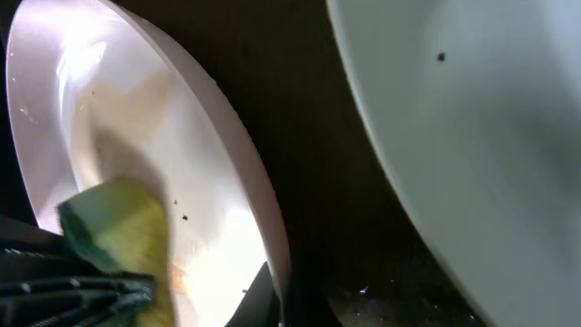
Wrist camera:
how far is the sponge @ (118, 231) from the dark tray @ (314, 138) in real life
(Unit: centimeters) Around 10 centimetres
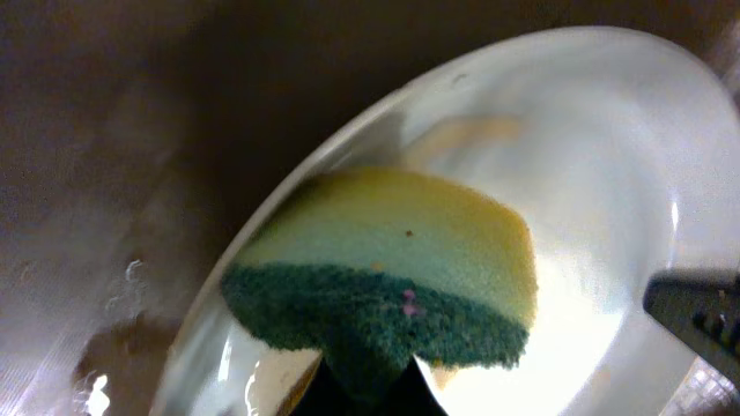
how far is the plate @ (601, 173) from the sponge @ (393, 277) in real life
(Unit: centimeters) Around 9 centimetres
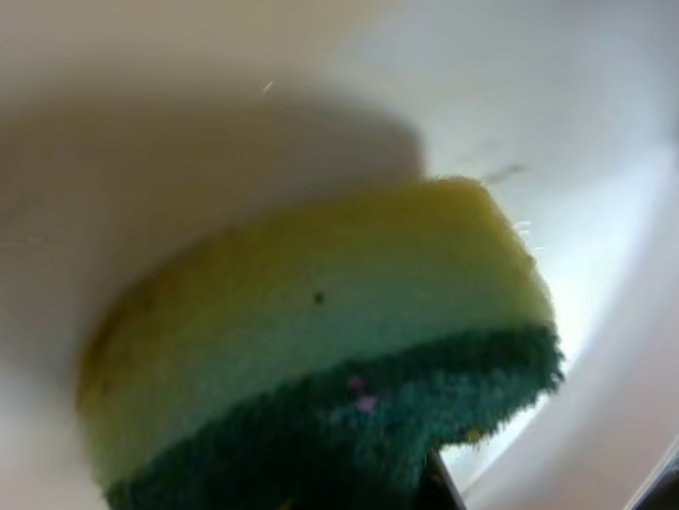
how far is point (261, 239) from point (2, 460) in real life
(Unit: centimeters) Around 5 centimetres
